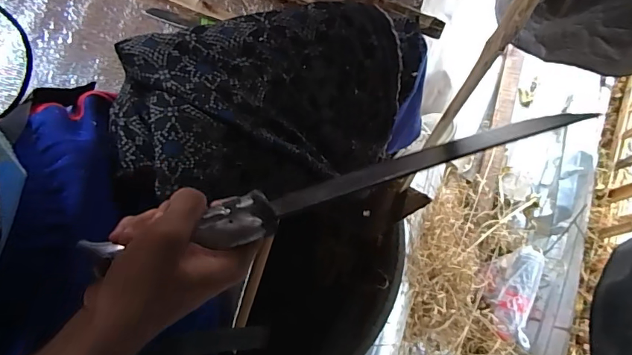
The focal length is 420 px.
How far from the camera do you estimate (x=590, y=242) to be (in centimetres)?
115.4

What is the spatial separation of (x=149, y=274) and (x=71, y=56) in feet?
1.538

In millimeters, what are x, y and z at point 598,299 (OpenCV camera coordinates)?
(415, 179, 619)

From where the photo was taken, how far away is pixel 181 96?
422 millimetres

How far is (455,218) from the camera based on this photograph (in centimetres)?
108.9

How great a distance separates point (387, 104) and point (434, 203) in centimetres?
62.7

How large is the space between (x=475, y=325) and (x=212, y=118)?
2.827 ft

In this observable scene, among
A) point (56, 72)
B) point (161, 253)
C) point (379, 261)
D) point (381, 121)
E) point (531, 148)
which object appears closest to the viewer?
point (161, 253)

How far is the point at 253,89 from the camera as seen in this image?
0.444 metres

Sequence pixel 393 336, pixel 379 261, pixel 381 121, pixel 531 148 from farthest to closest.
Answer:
pixel 531 148
pixel 393 336
pixel 379 261
pixel 381 121

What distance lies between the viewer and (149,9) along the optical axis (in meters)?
0.622

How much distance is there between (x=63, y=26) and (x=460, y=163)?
96.9 centimetres

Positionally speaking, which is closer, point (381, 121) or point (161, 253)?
point (161, 253)

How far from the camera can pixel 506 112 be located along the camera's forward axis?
1201mm

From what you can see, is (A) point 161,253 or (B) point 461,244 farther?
(B) point 461,244

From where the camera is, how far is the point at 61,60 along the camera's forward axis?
1.884 feet

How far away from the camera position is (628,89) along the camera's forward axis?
1.283 meters

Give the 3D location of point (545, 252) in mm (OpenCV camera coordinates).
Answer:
(582, 190, 1069)

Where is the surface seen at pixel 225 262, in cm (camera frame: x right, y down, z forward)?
(-6.0, 5.7, 27.9)

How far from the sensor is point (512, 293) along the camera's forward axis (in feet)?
3.310

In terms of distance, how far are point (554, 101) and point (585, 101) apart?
7.5cm

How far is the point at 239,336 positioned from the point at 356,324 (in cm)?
27.6

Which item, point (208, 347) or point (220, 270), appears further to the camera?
point (208, 347)
